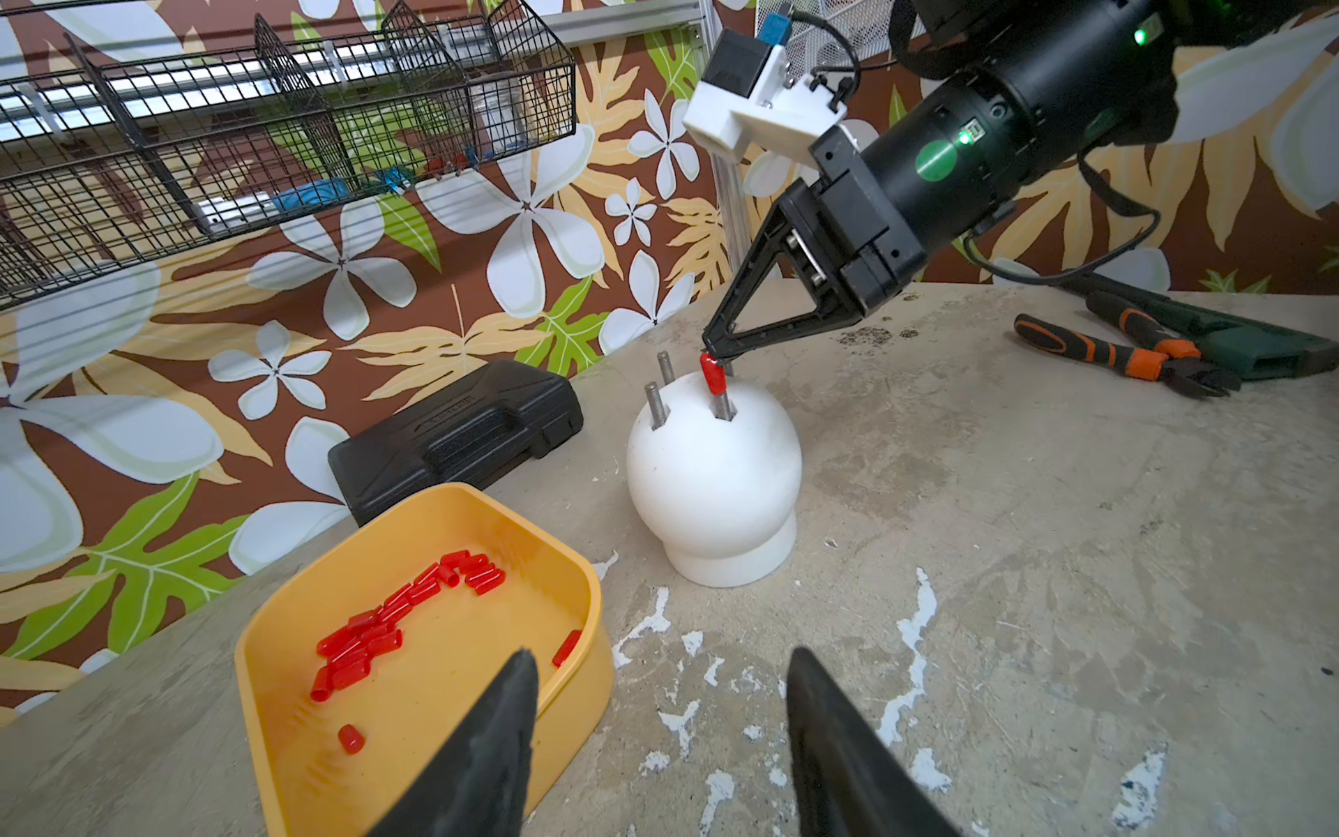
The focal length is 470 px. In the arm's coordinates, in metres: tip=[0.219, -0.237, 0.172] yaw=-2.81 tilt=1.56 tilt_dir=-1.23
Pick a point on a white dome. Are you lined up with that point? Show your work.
White dome: at (714, 471)
Spot straight below the gripper: below the image
Error right in the image ~ 0.011 m
Error up in the image ~ 0.163 m
Image right, in the arm's axes = (cos(yaw), sin(yaw)) = (cos(-2.81), sin(-2.81)) = (-0.946, -0.326)
Image up, in the arm's axes = (-sin(yaw), cos(yaw)) = (0.326, -0.946)
Move = error right * image right + error up * image up = 0.011 * (-0.946, -0.326) + 0.163 * (0.326, -0.946) = (0.043, -0.158) m
Goal = tip + move = (0.219, -0.237) + (0.043, -0.158) = (0.262, -0.395) m
Distance to move = sqrt(0.043**2 + (-0.158)**2) = 0.164 m
Lined up (within 0.02 m)? 0.164 >= 0.02, so no
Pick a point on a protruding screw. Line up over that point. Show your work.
Protruding screw: at (723, 406)
Spot straight below the gripper: below the image
Error right in the image ~ 0.024 m
Error up in the image ~ 0.183 m
Image right, in the arm's axes = (cos(yaw), sin(yaw)) = (cos(-2.81), sin(-2.81)) = (-0.946, -0.326)
Image up, in the arm's axes = (-sin(yaw), cos(yaw)) = (0.326, -0.946)
Move = error right * image right + error up * image up = 0.024 * (-0.946, -0.326) + 0.183 * (0.326, -0.946) = (0.037, -0.181) m
Goal = tip + move = (0.219, -0.237) + (0.037, -0.181) = (0.256, -0.418) m
Distance to move = sqrt(0.037**2 + (-0.181)**2) = 0.185 m
Already lined up (within 0.02 m)? 0.185 >= 0.02, so no
